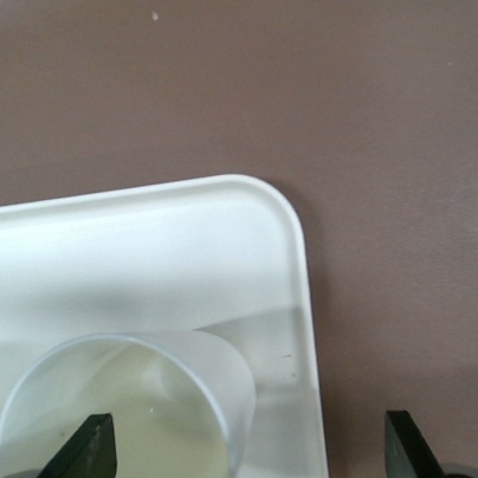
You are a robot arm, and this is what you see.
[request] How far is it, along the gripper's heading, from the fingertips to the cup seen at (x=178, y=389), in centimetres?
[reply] The cup seen at (x=178, y=389): 5 centimetres.
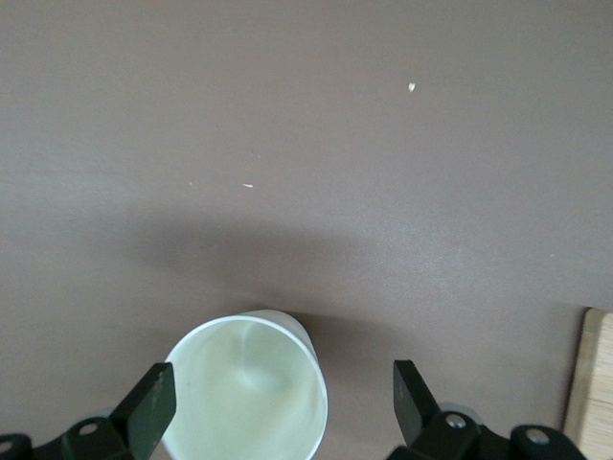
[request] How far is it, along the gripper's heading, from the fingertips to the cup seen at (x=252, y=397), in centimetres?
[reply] The cup seen at (x=252, y=397): 6 centimetres.
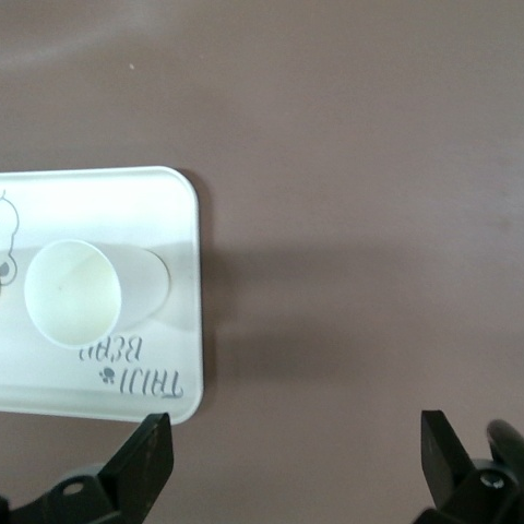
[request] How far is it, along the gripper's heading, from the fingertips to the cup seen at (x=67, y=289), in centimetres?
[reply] The cup seen at (x=67, y=289): 16 centimetres.
